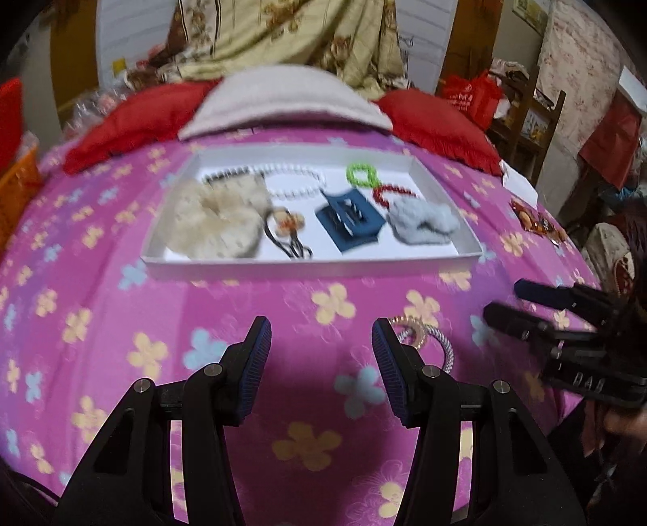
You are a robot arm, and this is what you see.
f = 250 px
[INFO] range to the point at column 108, row 316: 164 mm
[INFO] the point at column 382, row 162 depth (from camera): 354 mm
[INFO] closest to lens, the point at column 295, row 421 or the point at column 237, row 257: the point at column 295, row 421
[INFO] the point at column 371, row 52 distance from lens: 733 mm
